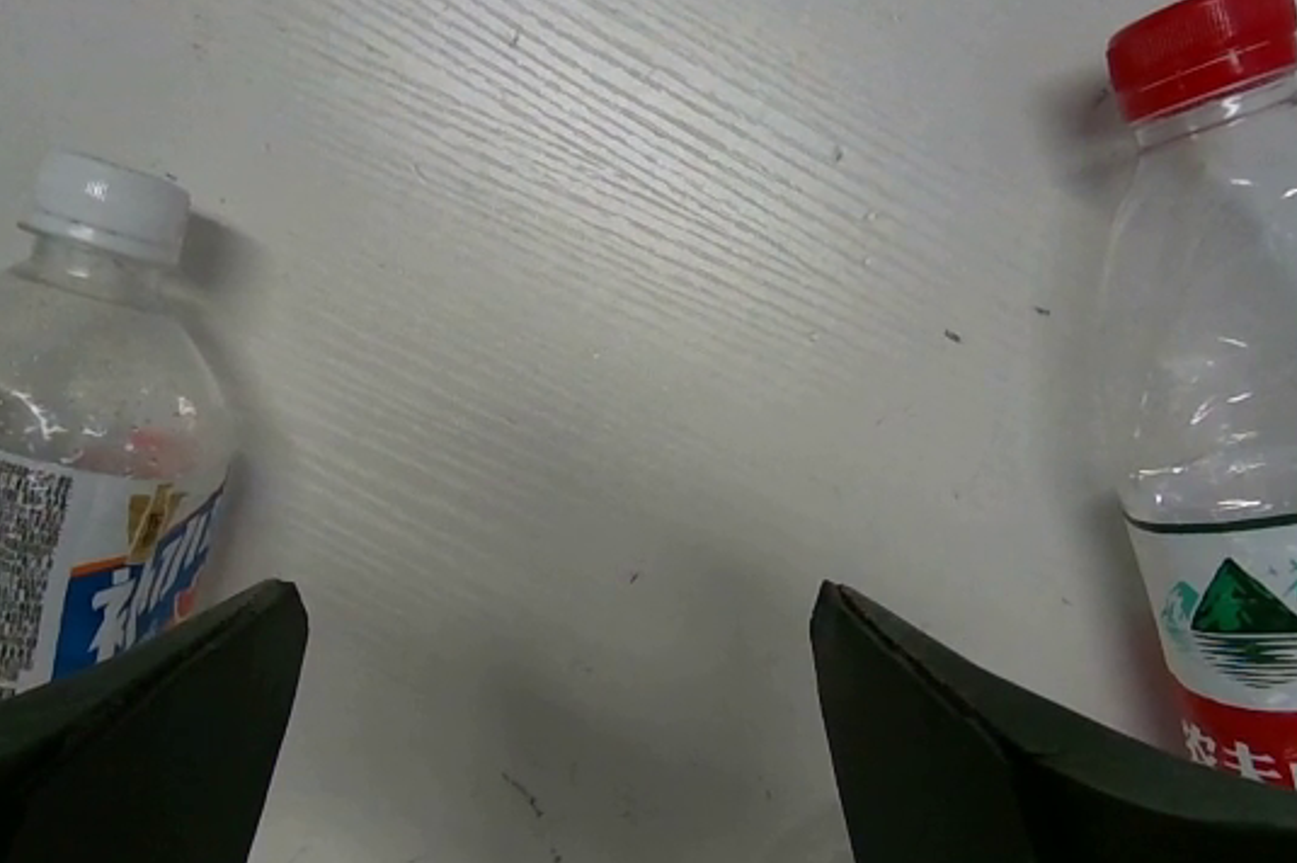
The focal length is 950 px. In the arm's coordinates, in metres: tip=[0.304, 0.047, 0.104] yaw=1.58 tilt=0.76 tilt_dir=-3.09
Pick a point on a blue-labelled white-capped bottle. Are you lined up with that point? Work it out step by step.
Blue-labelled white-capped bottle: pixel (13, 488)
Going straight down, the gripper lands at: (588, 516)
Error right in the image ≈ -0.107 m
Error up in the image ≈ 0.014 m
Image right, in the arm's axes = (cos(yaw), sin(yaw)) = (cos(1.58), sin(1.58)) = (-0.009, 1.000)
Image up, in the arm's axes = (-sin(yaw), cos(yaw)) = (-1.000, -0.009)
Move = error right × image right + error up × image up = -0.107 × (-0.009, 1.000) + 0.014 × (-1.000, -0.009) = (-0.013, -0.107) m
Target = tip + move = (0.304, 0.047) + (-0.013, -0.107) = (0.291, -0.060) m
Distance to move = √((-0.013)² + (-0.107)²) = 0.108 m
Lined up (within 0.02 m)? 0.108 ≥ 0.02, so no
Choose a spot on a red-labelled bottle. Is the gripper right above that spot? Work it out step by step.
Red-labelled bottle: pixel (1252, 488)
Going straight down, the gripper lands at: (588, 516)
Error right in the image ≈ 0.134 m
Error up in the image ≈ 0.015 m
Image right, in the arm's axes = (cos(yaw), sin(yaw)) = (cos(1.58), sin(1.58)) = (-0.009, 1.000)
Image up, in the arm's axes = (-sin(yaw), cos(yaw)) = (-1.000, -0.009)
Move = error right × image right + error up × image up = 0.134 × (-0.009, 1.000) + 0.015 × (-1.000, -0.009) = (-0.016, 0.134) m
Target = tip + move = (0.304, 0.047) + (-0.016, 0.134) = (0.288, 0.181) m
Distance to move = √((-0.016)² + 0.134²) = 0.135 m
Lined up (within 0.02 m)? 0.135 ≥ 0.02, so no
